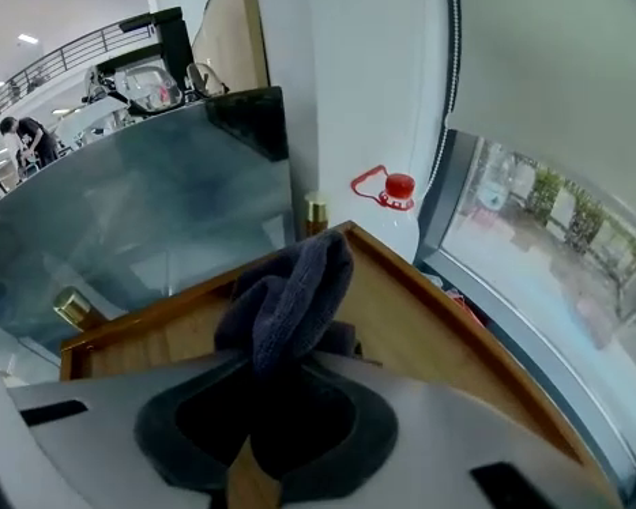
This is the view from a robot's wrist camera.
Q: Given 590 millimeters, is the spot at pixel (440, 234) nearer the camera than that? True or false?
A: True.
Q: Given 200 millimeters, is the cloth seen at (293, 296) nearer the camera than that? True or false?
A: True.
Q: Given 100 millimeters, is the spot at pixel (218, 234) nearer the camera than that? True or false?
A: False.
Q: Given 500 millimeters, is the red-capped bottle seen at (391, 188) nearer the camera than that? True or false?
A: True.
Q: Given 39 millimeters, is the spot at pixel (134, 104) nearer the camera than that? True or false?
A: False.
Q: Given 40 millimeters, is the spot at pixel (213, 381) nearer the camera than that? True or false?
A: False.
